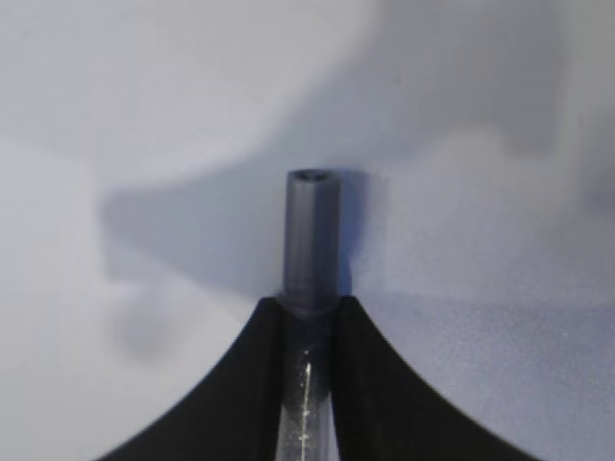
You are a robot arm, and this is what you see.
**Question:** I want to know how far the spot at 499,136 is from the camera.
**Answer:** 109 mm

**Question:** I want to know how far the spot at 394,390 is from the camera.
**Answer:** 77 mm

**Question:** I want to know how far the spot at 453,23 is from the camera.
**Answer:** 101 mm

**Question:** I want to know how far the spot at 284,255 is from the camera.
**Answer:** 112 mm

